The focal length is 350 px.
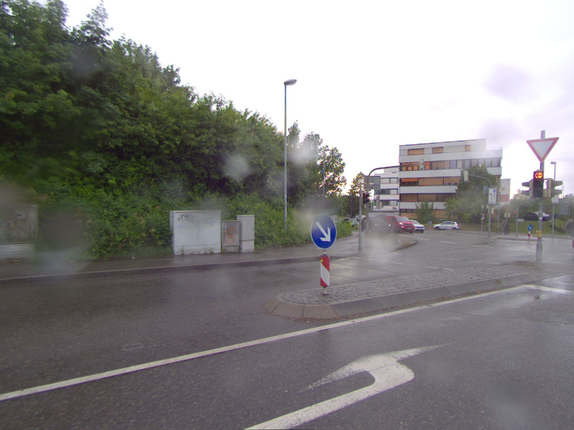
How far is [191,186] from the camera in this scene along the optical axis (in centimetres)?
1630

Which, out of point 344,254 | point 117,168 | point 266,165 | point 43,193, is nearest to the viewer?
point 344,254

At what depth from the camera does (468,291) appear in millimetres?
7316

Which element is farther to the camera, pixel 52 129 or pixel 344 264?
pixel 52 129

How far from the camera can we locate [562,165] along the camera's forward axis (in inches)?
432

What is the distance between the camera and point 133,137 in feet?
46.2

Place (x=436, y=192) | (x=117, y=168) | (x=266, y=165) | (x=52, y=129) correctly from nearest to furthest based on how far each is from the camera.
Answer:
(x=52, y=129), (x=117, y=168), (x=266, y=165), (x=436, y=192)

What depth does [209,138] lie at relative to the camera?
51.7 feet

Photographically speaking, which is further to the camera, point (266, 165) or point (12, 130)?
point (266, 165)

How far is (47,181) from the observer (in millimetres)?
11409

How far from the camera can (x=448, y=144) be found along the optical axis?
71.7m

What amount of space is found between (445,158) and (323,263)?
243 feet

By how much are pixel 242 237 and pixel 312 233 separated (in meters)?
8.17

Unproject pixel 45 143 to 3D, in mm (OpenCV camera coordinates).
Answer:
(-8727, -2463, 12606)

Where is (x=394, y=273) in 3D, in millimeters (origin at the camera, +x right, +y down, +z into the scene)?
(2873, 1525, 9520)

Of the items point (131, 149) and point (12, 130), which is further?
point (131, 149)

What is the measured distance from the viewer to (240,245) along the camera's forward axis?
14.0m

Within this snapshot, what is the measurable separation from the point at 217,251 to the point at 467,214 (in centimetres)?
5687

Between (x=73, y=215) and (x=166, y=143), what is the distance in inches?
206

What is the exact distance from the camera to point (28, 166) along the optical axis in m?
12.1

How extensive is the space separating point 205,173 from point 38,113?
764 cm

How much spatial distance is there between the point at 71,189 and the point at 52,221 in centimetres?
224

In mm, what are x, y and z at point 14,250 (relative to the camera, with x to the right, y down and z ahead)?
(-7898, 998, 10107)
